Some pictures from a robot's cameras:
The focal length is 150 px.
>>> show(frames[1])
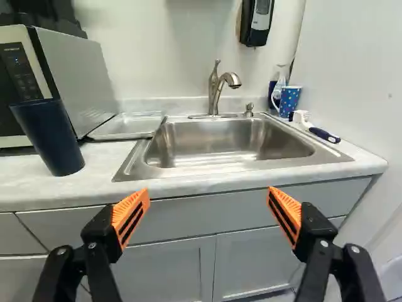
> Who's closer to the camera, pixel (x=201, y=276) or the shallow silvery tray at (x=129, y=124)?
pixel (x=201, y=276)
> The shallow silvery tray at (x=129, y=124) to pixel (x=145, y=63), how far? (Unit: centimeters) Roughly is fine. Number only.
31
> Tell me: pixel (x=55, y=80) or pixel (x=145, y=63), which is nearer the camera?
pixel (x=55, y=80)
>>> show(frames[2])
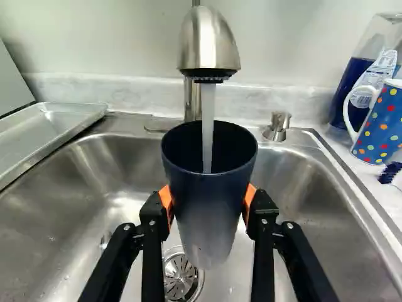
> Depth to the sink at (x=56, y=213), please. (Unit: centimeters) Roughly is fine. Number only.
29
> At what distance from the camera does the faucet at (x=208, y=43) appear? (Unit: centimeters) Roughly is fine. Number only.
11
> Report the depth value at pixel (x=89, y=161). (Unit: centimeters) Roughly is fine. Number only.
35
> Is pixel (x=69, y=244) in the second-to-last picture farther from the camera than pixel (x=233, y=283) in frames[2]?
yes
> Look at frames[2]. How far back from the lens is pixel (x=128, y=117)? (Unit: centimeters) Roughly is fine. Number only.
43
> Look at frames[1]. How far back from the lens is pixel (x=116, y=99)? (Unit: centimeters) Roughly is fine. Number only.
76
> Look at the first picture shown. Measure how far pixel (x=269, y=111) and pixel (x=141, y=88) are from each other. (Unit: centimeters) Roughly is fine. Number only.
72
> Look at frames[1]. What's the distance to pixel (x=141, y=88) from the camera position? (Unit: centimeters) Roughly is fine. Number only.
78
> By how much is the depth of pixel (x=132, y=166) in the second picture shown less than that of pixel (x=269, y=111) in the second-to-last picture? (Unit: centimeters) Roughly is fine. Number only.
47
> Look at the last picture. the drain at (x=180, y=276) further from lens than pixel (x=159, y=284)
yes
